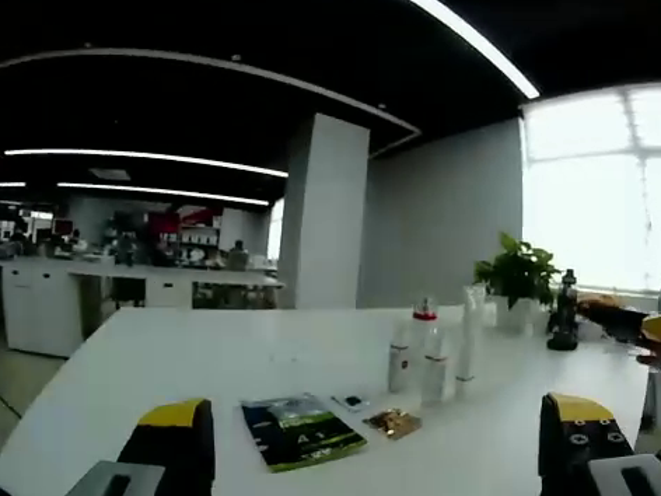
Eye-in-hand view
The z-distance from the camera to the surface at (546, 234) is 2.00 metres.
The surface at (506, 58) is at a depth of 1.53 metres.
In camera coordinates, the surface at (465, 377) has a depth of 0.41 metres.
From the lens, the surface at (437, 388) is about 0.38 metres away.
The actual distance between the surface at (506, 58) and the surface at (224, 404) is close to 2.41 metres.
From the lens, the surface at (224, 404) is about 0.36 metres away.
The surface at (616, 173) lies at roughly 1.42 metres from the camera.
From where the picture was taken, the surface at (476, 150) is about 2.68 metres away.
